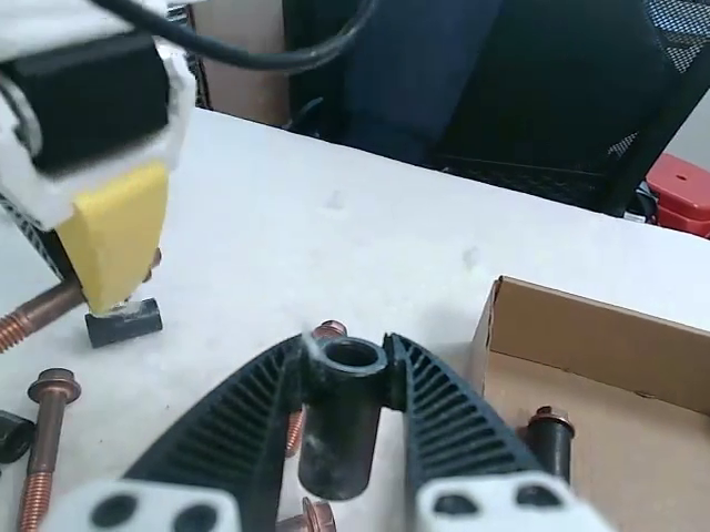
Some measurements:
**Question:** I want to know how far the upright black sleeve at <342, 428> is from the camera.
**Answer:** about 0.122 meters

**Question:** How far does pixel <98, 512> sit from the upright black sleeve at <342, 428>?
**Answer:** about 0.060 meters

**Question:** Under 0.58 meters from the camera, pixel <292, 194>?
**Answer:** yes

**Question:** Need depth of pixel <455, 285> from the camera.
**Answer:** about 0.333 meters

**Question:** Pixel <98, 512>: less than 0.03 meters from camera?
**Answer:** no

